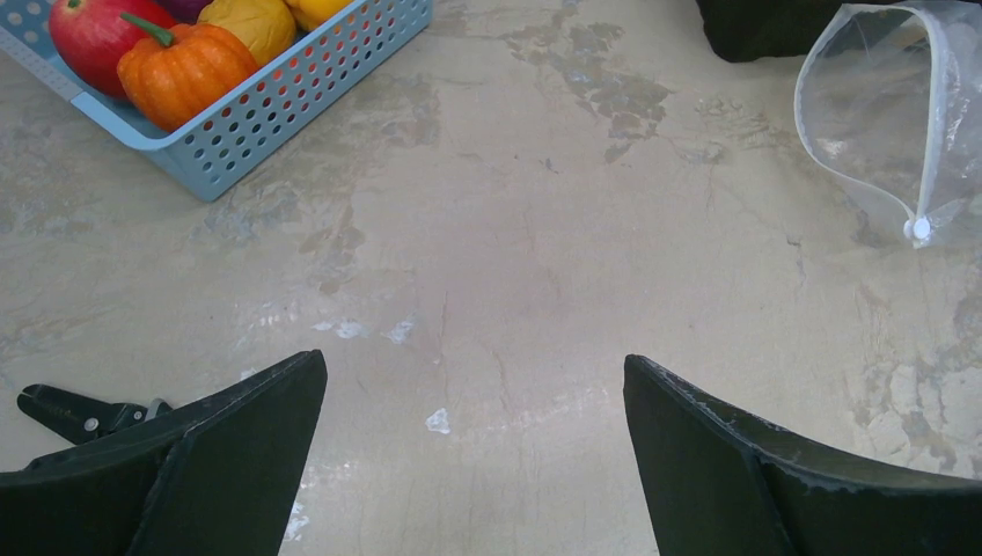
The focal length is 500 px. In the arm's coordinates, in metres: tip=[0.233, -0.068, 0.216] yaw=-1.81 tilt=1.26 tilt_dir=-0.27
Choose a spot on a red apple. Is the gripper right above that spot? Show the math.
Red apple: pixel (93, 37)
Going straight down, the gripper lands at: (448, 440)
Offset right in the picture ≈ -0.253 m
Offset up in the picture ≈ 0.245 m
Picture right, in the arm's axes = (cos(yaw), sin(yaw)) = (cos(-1.81), sin(-1.81)) = (-0.237, -0.972)
Picture up, in the arm's axes = (-sin(yaw), cos(yaw)) = (0.972, -0.237)
Move = offset right · picture right + offset up · picture up = -0.253 · (-0.237, -0.972) + 0.245 · (0.972, -0.237) = (0.298, 0.188) m
Target = tip + move = (0.233, -0.068) + (0.298, 0.188) = (0.531, 0.120) m
Length of the move = √(0.298² + 0.188²) = 0.352 m
Lined up (within 0.02 m)? 0.352 ≥ 0.02, so no
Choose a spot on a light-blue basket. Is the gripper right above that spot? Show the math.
Light-blue basket: pixel (240, 130)
Going straight down, the gripper lands at: (448, 440)
Offset right in the picture ≈ -0.157 m
Offset up in the picture ≈ 0.198 m
Picture right, in the arm's axes = (cos(yaw), sin(yaw)) = (cos(-1.81), sin(-1.81)) = (-0.237, -0.972)
Picture up, in the arm's axes = (-sin(yaw), cos(yaw)) = (0.972, -0.237)
Move = offset right · picture right + offset up · picture up = -0.157 · (-0.237, -0.972) + 0.198 · (0.972, -0.237) = (0.230, 0.106) m
Target = tip + move = (0.233, -0.068) + (0.230, 0.106) = (0.463, 0.038) m
Length of the move = √(0.230² + 0.106²) = 0.253 m
Lined up (within 0.02 m)? 0.253 ≥ 0.02, so no
